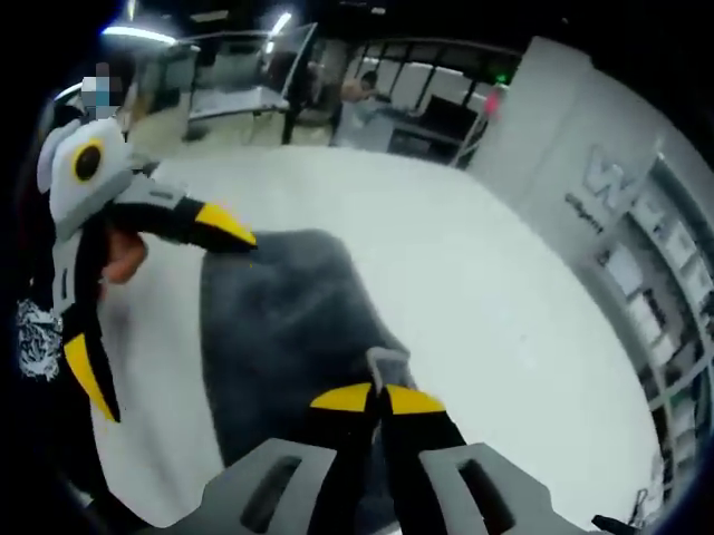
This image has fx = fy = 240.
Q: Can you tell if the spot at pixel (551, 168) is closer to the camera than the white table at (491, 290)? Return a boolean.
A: false
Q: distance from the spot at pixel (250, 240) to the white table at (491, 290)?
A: 381 mm or so.
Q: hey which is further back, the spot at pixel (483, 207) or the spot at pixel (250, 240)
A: My answer is the spot at pixel (483, 207).
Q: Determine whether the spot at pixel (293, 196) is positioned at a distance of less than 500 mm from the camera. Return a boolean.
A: true
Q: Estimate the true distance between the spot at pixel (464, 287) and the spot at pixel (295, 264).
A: I'd say 260 mm.
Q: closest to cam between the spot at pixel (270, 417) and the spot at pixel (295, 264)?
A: That would be the spot at pixel (270, 417).
